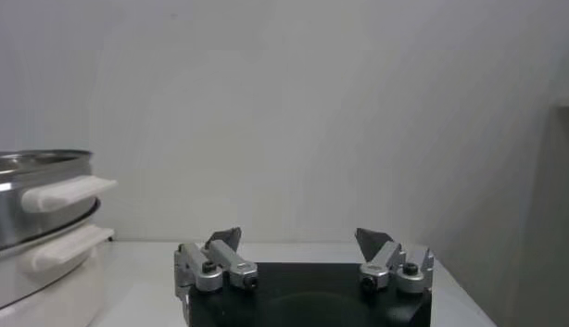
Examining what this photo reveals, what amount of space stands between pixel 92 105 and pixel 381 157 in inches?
23.91

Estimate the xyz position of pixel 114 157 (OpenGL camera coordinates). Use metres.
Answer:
(-0.364, 0.012, -0.646)

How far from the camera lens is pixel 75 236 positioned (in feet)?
1.12

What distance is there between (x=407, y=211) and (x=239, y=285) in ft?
1.78

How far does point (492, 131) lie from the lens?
1.890ft

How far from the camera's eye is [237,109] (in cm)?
60.6

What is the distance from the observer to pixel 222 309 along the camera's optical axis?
0.13 meters

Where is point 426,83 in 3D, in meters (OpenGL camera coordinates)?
(0.268, 0.150, -0.568)

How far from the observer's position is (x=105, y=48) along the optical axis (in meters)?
0.61

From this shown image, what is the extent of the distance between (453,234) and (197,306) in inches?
24.61

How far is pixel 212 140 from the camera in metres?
0.62

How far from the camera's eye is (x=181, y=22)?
590 millimetres

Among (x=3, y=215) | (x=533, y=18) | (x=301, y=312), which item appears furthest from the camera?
(x=533, y=18)

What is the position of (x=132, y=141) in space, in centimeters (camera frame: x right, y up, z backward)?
(-32.0, 4.7, -63.9)

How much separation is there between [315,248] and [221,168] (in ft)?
0.83

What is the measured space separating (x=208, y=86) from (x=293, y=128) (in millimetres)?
188

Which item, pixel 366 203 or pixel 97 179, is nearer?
pixel 97 179

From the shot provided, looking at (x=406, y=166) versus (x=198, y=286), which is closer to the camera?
(x=198, y=286)

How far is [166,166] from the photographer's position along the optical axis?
63.8 centimetres

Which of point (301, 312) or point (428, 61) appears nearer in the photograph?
point (301, 312)

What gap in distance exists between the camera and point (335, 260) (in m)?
0.56

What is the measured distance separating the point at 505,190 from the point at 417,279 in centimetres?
58.7

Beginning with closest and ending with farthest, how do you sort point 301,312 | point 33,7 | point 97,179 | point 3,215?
point 301,312
point 3,215
point 97,179
point 33,7
